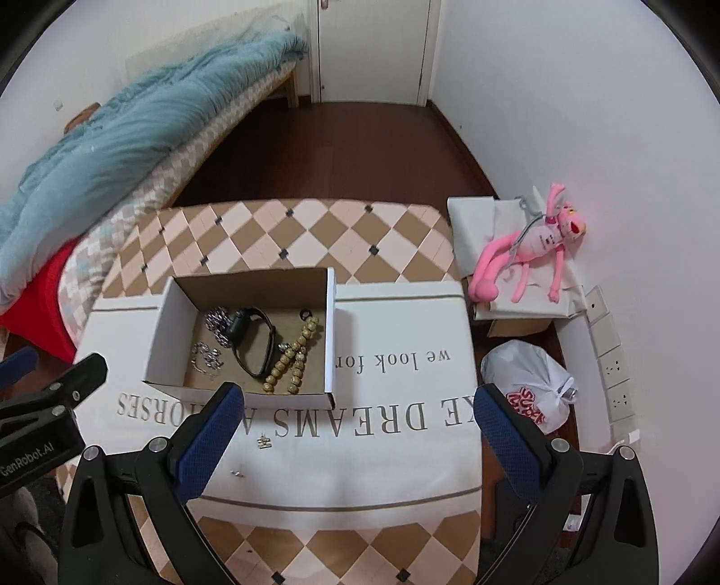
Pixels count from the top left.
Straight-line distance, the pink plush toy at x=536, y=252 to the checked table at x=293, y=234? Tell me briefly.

Roughly 0.657 meters in a straight line.

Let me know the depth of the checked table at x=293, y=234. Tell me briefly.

0.379 meters, roughly.

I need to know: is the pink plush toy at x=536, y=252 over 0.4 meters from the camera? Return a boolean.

true

